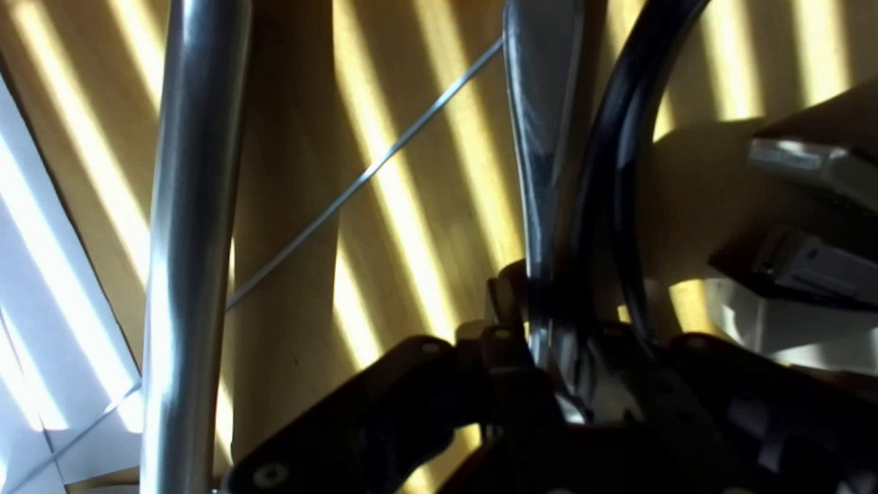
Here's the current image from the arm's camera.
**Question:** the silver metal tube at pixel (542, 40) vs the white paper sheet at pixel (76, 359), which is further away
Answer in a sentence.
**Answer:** Of the silver metal tube at pixel (542, 40) and the white paper sheet at pixel (76, 359), the camera is farther from the white paper sheet.

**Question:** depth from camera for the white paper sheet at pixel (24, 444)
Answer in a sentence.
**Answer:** The range from the camera to the white paper sheet at pixel (24, 444) is 0.179 meters.

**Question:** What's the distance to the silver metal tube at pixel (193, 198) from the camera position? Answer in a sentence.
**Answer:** The camera is separated from the silver metal tube at pixel (193, 198) by 0.138 meters.

